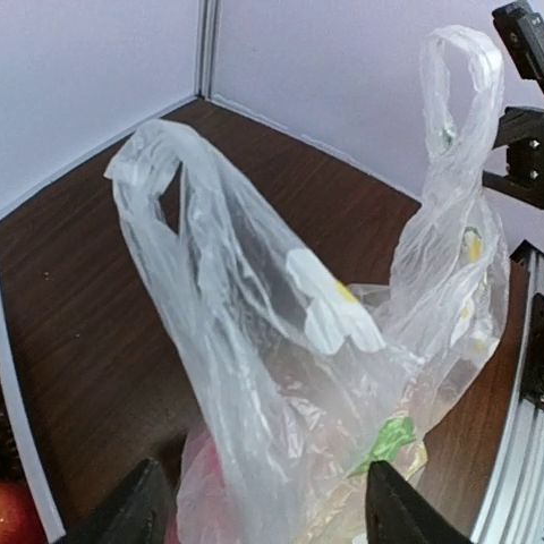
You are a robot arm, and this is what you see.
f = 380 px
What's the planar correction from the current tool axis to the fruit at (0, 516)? left 18.7cm / down 14.3cm
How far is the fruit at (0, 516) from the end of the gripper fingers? 23.9cm
